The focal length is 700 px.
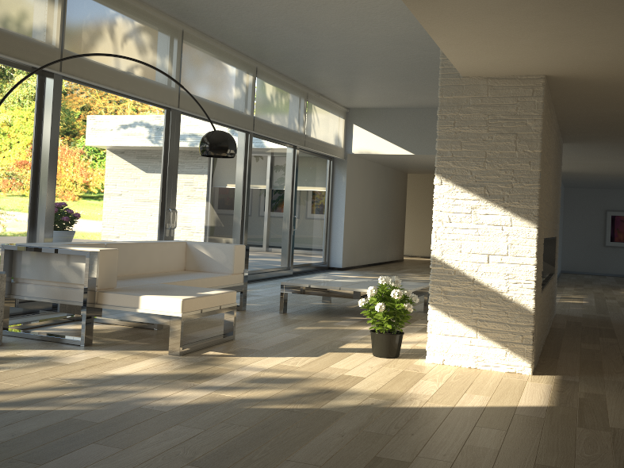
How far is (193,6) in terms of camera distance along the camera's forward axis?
714 centimetres

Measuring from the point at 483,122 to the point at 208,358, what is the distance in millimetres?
2390

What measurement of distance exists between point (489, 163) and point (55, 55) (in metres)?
3.79

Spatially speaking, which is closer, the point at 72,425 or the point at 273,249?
the point at 72,425

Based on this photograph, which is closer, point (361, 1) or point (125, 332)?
point (125, 332)

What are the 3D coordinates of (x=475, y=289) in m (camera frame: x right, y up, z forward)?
(1.09, -0.37, 4.70)

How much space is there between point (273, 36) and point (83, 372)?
17.1 feet

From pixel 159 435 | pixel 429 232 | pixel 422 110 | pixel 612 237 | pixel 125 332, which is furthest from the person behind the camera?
pixel 429 232

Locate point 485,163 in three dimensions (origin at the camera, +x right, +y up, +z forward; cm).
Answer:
(116, 47, 466)

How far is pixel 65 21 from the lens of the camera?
6079mm

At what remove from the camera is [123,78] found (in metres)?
6.87

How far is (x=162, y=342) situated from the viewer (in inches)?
201

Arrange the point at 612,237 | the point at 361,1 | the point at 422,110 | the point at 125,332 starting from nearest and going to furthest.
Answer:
the point at 125,332 < the point at 361,1 < the point at 422,110 < the point at 612,237

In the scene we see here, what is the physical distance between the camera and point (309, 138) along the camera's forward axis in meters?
11.5

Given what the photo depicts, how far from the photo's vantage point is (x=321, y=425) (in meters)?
3.24

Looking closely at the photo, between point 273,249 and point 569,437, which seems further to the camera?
point 273,249

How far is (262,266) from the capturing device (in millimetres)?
10472

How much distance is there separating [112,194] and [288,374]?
349 centimetres

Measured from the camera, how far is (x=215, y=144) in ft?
16.9

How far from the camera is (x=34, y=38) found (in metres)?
5.76

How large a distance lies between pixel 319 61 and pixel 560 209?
740cm

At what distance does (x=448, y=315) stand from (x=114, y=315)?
88.8 inches

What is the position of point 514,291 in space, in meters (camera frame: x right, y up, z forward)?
(1.33, -0.38, 4.60)
